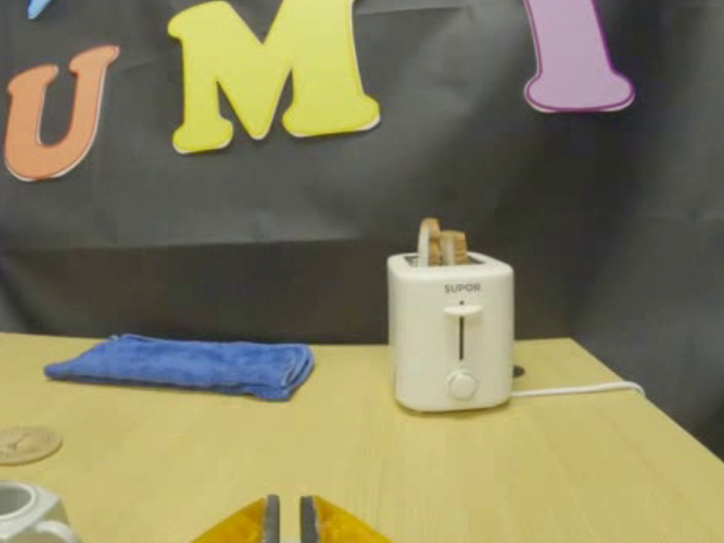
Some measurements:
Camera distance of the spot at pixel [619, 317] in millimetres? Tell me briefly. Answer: I'd estimate 652mm.
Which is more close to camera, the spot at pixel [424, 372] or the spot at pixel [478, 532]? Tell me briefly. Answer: The spot at pixel [478, 532] is nearer the lens.
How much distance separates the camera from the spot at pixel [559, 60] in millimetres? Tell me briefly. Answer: Approximately 574mm.
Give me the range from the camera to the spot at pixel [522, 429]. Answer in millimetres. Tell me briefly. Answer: 441mm.
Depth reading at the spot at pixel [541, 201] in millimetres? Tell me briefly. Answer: Maybe 652mm.
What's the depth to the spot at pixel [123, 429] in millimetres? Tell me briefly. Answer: It's 450mm away.
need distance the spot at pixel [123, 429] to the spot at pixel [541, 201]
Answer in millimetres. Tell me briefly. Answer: They're about 606mm apart.
